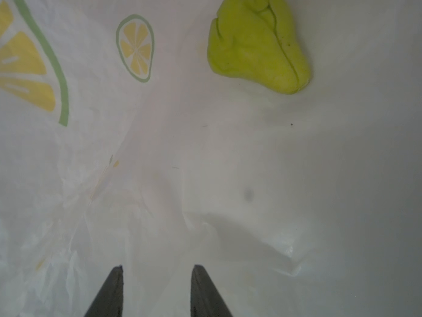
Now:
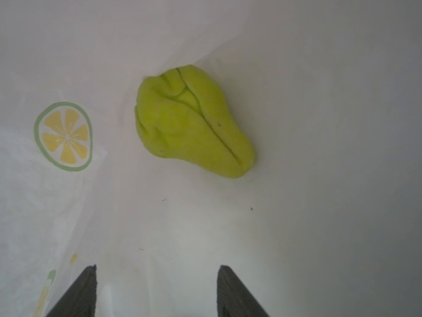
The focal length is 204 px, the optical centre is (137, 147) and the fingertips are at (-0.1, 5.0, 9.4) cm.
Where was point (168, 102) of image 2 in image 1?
[251, 15]
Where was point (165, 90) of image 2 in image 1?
[251, 4]
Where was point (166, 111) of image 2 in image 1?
[246, 23]
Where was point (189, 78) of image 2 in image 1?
out of view
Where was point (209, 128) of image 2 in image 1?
[279, 46]
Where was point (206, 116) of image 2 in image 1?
[279, 35]
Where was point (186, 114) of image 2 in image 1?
[263, 30]
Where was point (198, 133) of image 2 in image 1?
[269, 49]
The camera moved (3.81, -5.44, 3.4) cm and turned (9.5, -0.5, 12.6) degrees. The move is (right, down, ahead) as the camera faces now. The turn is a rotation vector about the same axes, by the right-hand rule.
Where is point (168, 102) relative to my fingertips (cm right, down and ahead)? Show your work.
In image 1: (251, 15)
Lens distortion: small
With the camera's turn undone = (251, 15) rotated by (-9.5, 0.5, -12.6) degrees = (217, 39)
Parallax in y = 39 - 102 = -63 px
Pixels from centre = 39 - 147 = -108 px
Depth = (focal length · move down - pixels from centre · move ahead) / parallax = (204 · (-5.44) - (-108) · 3.4) / (-63) = (-1109.76 - (-367.2)) / (-63) = -742.56 / (-63) = 11.8 cm
Right of the camera ≈ 1.8 cm
Down from the camera ≈ -2.4 cm
Offset = (right, down, depth) - fingertips = (1.8, -2.4, 11.8) - (-0.1, 5.0, 9.4) = (1.9, -7.4, 2.4) cm
Between the fingers? no
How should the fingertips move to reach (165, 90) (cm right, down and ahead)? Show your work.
In image 1: (251, 4)
Lens distortion: small, but non-square pixels can throw off triangulation
Estimated depth ≈ 12.2 cm
Right of the camera ≈ 1.7 cm
Down from the camera ≈ -3.2 cm
Offset = (right, down, depth) - fingertips = (1.7, -3.2, 12.2) - (-0.1, 5.0, 9.4) = (1.8, -8.2, 2.8) cm
Between the fingers? no
